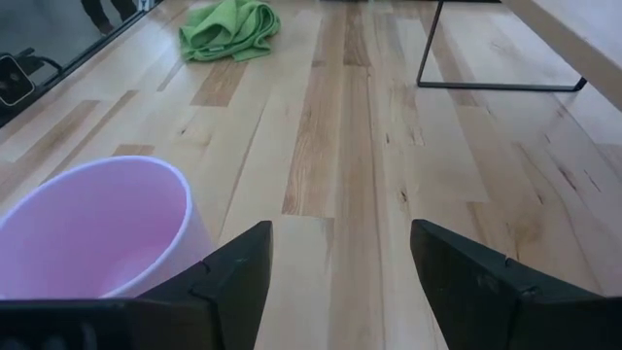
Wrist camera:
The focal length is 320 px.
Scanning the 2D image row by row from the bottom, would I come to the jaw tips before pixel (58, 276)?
no
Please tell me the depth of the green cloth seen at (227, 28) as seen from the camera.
0.426 meters
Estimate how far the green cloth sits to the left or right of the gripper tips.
left 0.125 meters
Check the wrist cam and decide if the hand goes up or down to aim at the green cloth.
up
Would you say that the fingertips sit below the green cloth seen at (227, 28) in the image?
yes
